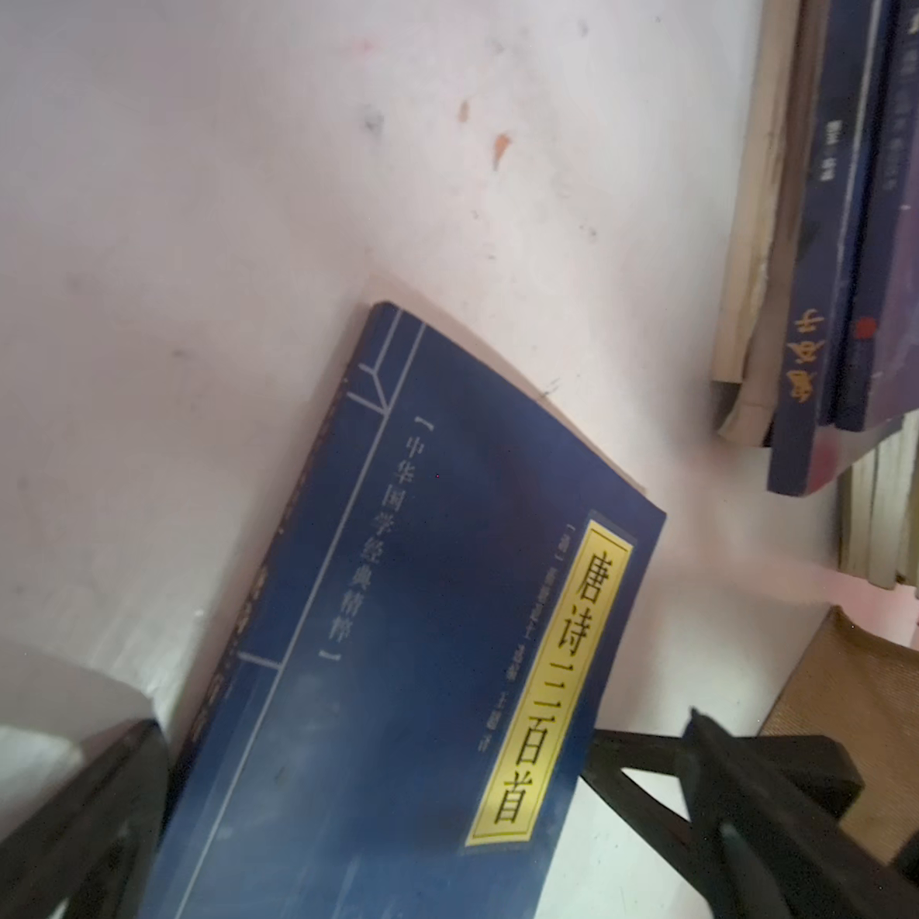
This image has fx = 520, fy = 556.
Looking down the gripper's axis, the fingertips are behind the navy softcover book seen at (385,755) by 0.02 meters.
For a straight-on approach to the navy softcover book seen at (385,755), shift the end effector 0.01 meters to the left and 0.03 meters down.
